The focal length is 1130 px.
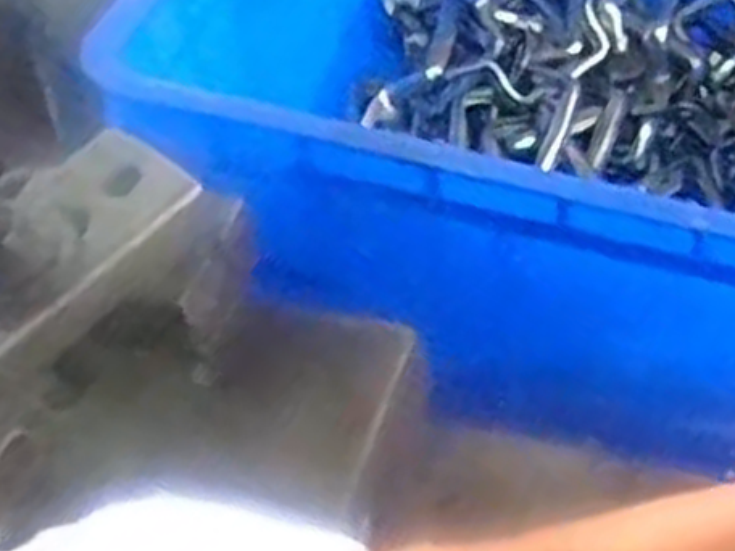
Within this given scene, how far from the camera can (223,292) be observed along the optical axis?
1.473 ft

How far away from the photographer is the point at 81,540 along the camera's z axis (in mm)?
308

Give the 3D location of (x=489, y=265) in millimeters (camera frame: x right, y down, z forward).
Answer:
(53, -5, 487)

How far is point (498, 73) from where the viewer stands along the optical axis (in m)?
0.646

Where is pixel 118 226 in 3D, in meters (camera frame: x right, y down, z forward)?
(-0.082, -0.018, 0.430)

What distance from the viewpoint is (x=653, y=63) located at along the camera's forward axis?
65.4 centimetres

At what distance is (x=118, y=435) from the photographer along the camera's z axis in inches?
18.65

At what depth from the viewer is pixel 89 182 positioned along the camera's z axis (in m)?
0.433

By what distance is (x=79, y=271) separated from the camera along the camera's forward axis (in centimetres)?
41.8

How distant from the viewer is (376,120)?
682mm

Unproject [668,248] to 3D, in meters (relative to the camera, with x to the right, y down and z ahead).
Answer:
(0.117, -0.010, 0.430)

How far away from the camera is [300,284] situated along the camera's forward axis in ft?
1.767
